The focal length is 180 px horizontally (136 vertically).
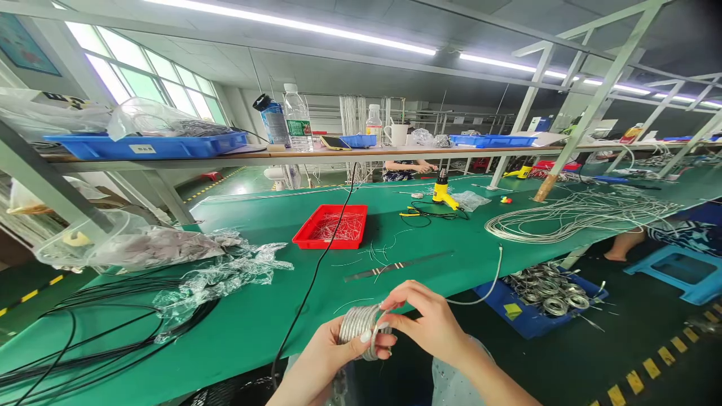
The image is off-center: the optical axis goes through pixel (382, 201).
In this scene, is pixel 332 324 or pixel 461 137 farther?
pixel 461 137

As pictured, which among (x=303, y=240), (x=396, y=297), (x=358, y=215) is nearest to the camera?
(x=396, y=297)

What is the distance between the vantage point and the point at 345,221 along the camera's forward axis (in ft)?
2.919

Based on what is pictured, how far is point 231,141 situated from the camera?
0.569 m

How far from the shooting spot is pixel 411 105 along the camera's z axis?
6526 mm

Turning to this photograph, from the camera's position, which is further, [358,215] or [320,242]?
[358,215]

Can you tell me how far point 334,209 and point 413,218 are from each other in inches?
16.42

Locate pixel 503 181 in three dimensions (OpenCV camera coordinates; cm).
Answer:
(130.8, -28.3, 196.2)

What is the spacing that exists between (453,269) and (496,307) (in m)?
0.888

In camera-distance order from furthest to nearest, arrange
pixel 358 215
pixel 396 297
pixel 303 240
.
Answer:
pixel 358 215, pixel 303 240, pixel 396 297

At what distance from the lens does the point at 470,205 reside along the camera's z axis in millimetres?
1108

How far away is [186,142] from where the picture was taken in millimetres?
400

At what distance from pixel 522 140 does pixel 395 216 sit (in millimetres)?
805

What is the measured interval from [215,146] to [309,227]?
0.474 m

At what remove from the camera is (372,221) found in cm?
90.5

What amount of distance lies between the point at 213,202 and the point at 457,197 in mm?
1571

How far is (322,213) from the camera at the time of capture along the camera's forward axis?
2.948 ft

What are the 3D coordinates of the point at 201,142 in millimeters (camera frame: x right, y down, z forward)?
(-411, -177, 410)

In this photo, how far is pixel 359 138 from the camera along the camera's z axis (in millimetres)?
658

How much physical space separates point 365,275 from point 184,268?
0.580m

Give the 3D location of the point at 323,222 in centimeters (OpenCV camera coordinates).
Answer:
(-28.3, 13.1, 86.6)

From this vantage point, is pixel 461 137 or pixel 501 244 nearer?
pixel 501 244

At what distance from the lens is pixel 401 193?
4.252 ft
